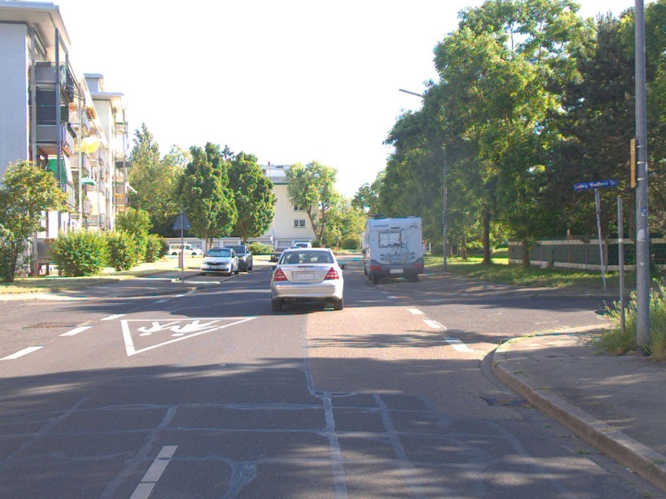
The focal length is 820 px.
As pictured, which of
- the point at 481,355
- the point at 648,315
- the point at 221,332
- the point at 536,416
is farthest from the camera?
the point at 221,332

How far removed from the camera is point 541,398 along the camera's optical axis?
339 inches

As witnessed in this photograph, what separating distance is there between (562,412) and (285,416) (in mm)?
2678

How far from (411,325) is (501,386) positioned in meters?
6.05

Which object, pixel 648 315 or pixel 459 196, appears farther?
pixel 459 196

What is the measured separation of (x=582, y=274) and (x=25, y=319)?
19.7 m

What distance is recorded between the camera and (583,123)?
26.3 metres

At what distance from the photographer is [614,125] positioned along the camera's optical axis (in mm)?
24957

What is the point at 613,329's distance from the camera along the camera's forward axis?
12157 mm

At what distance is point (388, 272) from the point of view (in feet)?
112

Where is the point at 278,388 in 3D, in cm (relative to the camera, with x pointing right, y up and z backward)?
(-60, -145, -896)

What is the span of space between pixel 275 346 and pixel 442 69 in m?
22.7

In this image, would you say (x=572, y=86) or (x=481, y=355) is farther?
(x=572, y=86)

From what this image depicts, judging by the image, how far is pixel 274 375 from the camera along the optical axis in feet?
32.3

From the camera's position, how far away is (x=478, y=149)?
35436 mm

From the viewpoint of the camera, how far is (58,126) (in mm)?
39841

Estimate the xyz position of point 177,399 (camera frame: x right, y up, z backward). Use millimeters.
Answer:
(-1589, -1460, -8343)

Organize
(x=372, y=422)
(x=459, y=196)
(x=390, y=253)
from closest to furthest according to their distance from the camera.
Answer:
(x=372, y=422)
(x=390, y=253)
(x=459, y=196)

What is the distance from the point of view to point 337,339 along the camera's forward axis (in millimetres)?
13434

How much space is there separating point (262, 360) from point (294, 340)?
2.39 m

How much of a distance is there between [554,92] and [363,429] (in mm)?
24112

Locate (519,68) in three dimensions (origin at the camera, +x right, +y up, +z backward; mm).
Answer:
(7061, 6538, -31063)

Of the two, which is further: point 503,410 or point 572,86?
point 572,86
